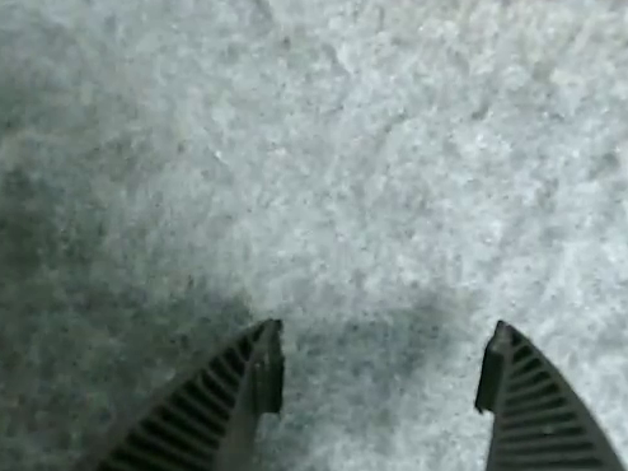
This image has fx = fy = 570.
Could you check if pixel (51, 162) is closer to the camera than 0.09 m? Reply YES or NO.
NO
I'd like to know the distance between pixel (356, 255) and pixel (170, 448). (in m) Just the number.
0.069
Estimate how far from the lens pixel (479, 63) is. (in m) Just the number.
0.148
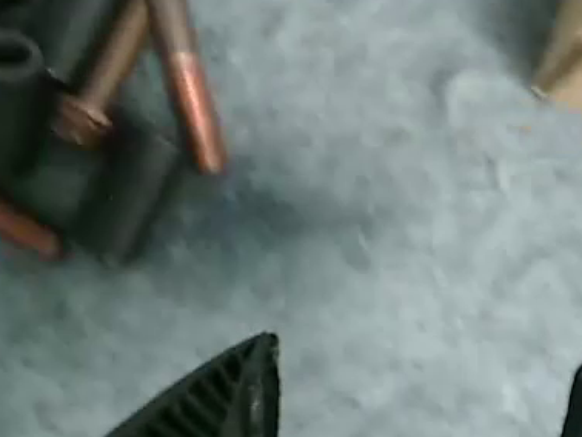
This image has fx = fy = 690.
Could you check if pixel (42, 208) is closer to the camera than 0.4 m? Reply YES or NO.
YES
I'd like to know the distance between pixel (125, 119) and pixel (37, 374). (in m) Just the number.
0.070
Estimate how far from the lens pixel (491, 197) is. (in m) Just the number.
0.180
